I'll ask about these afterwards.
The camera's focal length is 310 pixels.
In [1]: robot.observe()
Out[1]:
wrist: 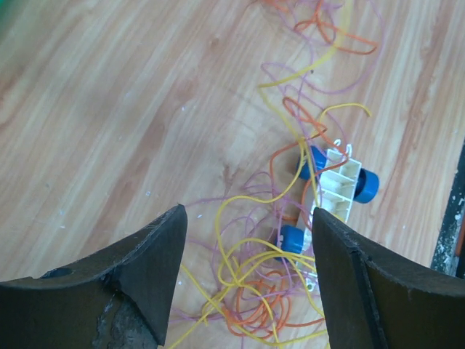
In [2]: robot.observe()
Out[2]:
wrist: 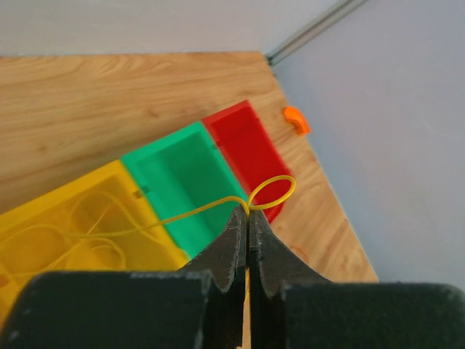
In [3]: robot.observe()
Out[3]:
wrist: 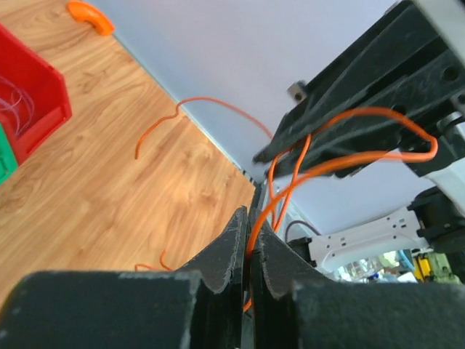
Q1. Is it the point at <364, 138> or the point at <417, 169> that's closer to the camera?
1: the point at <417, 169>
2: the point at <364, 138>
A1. 2

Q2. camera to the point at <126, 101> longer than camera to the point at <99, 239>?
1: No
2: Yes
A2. 2

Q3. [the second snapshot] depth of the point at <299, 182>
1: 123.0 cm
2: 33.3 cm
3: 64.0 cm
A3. 3

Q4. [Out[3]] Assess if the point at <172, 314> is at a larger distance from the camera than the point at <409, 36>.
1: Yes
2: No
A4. 2

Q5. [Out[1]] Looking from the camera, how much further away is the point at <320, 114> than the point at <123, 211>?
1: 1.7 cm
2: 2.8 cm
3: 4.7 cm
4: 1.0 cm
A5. 3

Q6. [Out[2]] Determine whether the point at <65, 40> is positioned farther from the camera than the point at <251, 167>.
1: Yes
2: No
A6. 2

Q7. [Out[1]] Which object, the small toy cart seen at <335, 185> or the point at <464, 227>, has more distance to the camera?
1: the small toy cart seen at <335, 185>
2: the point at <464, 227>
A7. 2

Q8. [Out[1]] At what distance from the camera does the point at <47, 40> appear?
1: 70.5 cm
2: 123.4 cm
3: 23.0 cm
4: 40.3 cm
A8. 3

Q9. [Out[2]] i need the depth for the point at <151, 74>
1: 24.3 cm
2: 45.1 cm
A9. 2

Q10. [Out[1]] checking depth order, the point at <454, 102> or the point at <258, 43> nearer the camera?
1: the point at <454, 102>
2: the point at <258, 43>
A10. 2

